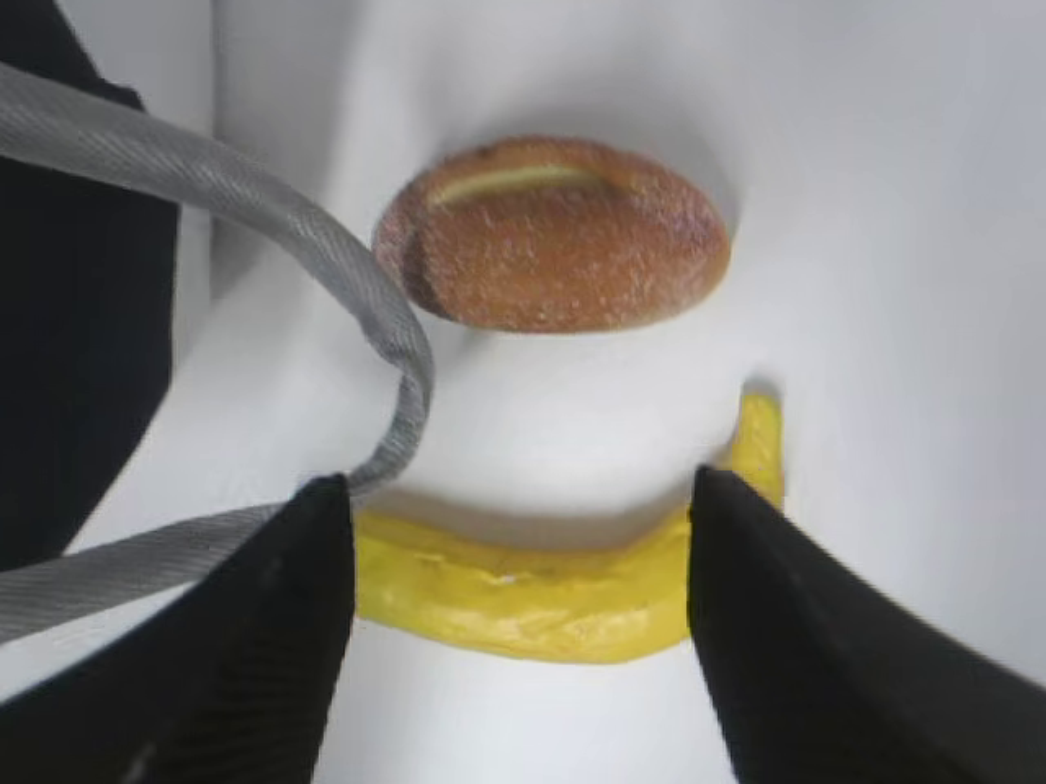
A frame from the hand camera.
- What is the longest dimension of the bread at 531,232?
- 11.4 cm.
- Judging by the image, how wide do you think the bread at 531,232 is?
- 6.1 cm.
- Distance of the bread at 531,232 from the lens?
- 23.7 cm.
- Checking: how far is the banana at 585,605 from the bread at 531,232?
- 12.7 cm.
